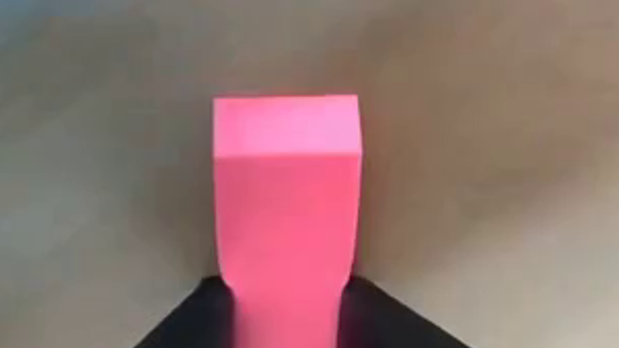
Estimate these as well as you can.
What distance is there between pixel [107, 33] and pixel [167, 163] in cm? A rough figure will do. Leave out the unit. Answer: 2
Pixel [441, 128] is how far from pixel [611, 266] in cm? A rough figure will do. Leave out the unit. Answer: 4
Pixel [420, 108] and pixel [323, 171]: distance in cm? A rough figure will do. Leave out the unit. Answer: 2
